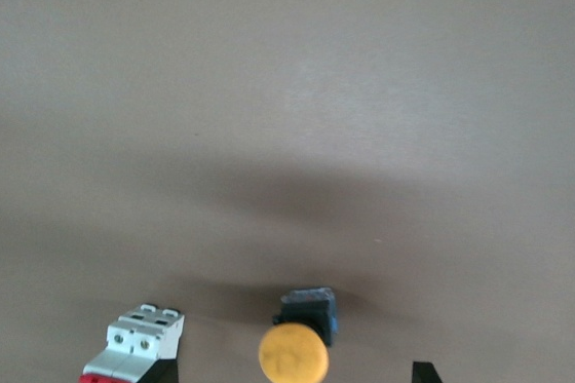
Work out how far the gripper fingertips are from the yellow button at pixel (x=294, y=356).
Approx. 6 cm

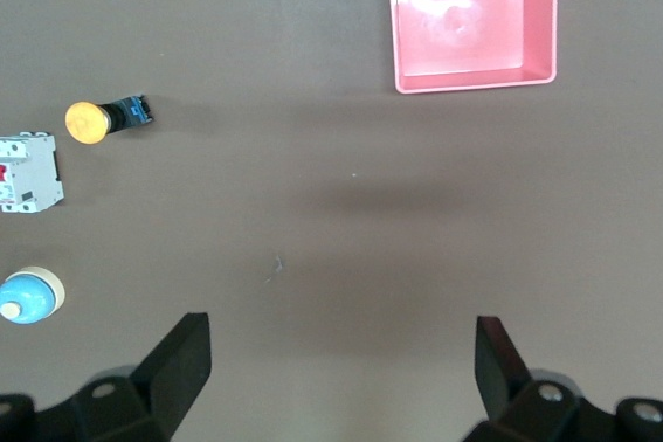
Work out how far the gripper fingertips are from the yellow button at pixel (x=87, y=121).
Approx. 37 cm

